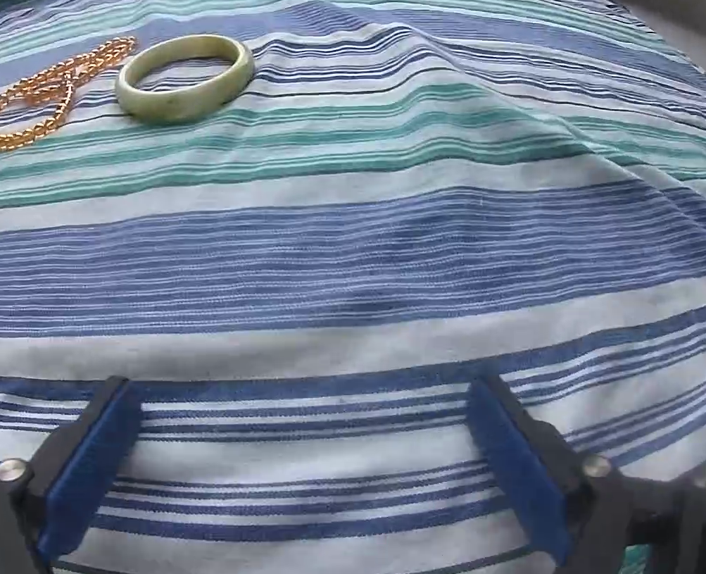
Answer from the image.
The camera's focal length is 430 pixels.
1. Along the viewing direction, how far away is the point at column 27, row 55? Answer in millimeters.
Maybe 237 mm.
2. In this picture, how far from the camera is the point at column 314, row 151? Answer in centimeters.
17.4 cm from the camera.
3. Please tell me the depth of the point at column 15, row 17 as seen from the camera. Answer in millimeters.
About 300 mm.
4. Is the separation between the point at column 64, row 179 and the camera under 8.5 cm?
no
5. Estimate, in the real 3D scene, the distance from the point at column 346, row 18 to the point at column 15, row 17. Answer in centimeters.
Approximately 38.8 cm.
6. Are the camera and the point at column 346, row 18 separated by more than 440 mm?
no
